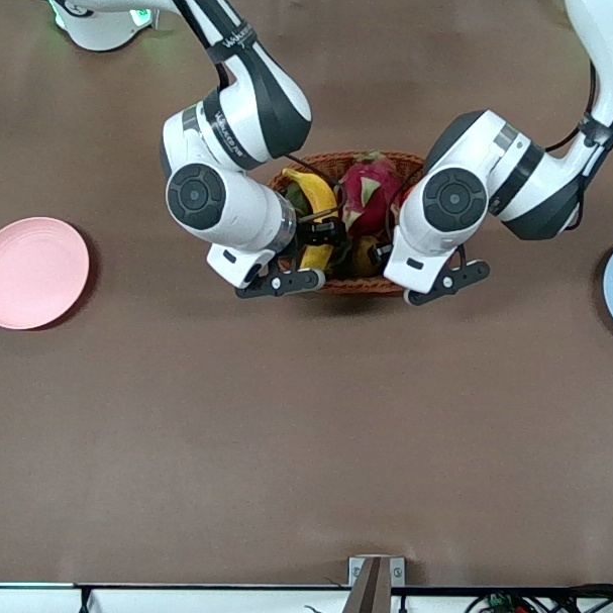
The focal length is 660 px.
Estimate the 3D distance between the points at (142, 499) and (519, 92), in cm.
96.0
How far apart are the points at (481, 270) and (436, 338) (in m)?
0.222
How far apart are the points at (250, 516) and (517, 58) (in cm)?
94.9
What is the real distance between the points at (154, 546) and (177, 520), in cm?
4.6
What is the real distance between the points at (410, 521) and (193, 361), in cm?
42.9
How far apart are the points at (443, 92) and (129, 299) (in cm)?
68.3
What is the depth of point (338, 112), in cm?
123.6
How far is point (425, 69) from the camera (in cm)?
126.9
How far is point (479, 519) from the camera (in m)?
0.983
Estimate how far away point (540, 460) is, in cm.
101.4
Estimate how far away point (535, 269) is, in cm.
112.2
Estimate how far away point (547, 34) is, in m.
1.297
